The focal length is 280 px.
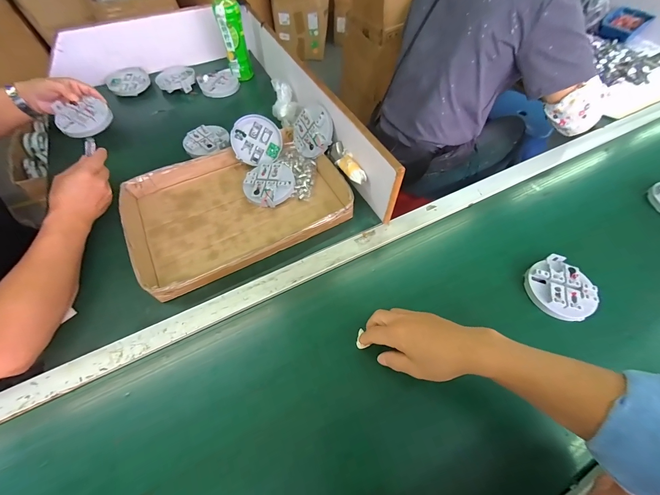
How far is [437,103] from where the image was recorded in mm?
698

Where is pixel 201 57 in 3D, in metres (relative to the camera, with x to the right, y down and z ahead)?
(-0.387, -0.572, 0.843)

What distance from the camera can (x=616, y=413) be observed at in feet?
0.831

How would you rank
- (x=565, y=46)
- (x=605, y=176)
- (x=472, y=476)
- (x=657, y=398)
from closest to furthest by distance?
(x=657, y=398)
(x=472, y=476)
(x=565, y=46)
(x=605, y=176)

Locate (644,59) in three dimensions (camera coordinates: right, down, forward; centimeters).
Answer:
(100.5, -60.3, 89.7)

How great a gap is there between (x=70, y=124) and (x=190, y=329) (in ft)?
1.767

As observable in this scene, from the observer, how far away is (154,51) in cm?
79.6

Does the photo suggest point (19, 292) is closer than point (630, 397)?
No

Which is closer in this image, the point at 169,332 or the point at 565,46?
the point at 169,332

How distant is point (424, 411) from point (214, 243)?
1.471 ft

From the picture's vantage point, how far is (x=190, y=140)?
0.640m

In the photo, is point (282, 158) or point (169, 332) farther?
point (282, 158)

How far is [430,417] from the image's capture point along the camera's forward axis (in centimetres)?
42.8

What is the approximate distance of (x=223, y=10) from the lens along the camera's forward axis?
68.1 cm

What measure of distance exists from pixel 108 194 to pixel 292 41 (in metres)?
2.267

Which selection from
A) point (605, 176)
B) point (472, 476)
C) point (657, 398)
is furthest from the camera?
point (605, 176)

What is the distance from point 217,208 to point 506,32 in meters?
0.680

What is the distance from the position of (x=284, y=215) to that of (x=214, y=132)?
11.81 inches

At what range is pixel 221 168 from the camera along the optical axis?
1.989ft

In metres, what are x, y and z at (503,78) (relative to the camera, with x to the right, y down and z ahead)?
(0.390, -0.381, 0.631)

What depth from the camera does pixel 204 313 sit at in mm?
447

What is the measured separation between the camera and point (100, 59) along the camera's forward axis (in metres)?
0.757

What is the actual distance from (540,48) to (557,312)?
52.2 cm
